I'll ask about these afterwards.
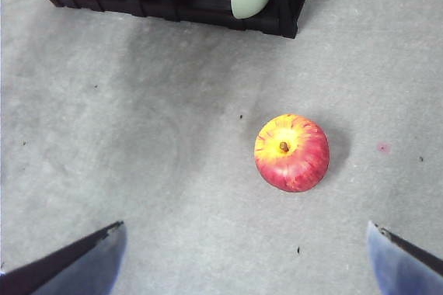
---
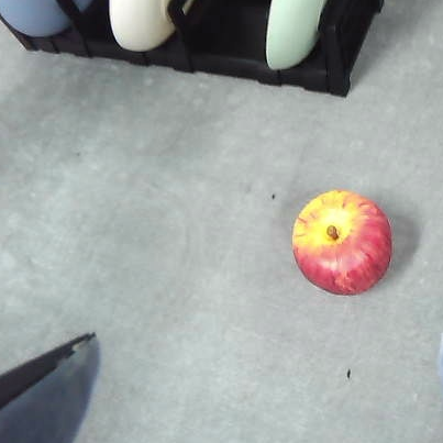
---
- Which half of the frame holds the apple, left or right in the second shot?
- Right.
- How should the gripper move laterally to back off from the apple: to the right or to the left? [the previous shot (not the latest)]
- Left.
